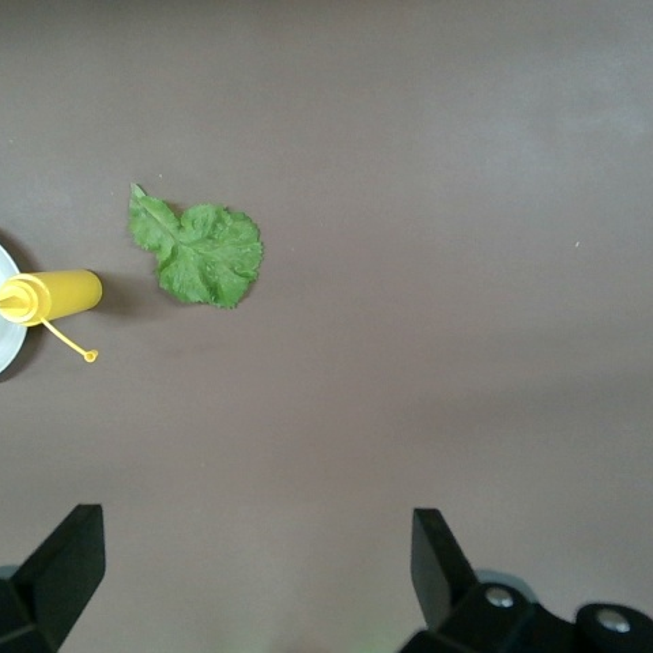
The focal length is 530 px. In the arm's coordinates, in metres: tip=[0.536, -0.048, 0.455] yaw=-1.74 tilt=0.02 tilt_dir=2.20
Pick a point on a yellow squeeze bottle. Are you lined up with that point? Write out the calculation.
Yellow squeeze bottle: at (36, 298)
Going straight down, the gripper lands at: (289, 329)
Error right in the image ~ -0.220 m
Error up in the image ~ 0.049 m
Image right, in the arm's axes = (cos(yaw), sin(yaw)) = (cos(-1.74), sin(-1.74)) = (-0.168, -0.986)
Image up, in the arm's axes = (-sin(yaw), cos(yaw)) = (0.986, -0.168)
Move = error right * image right + error up * image up = -0.220 * (-0.168, -0.986) + 0.049 * (0.986, -0.168) = (0.085, 0.209) m
Goal = tip + move = (0.536, -0.048) + (0.085, 0.209) = (0.621, 0.161) m
Distance to move = sqrt(0.085**2 + 0.209**2) = 0.226 m
Lined up (within 0.02 m)? 0.226 >= 0.02, so no
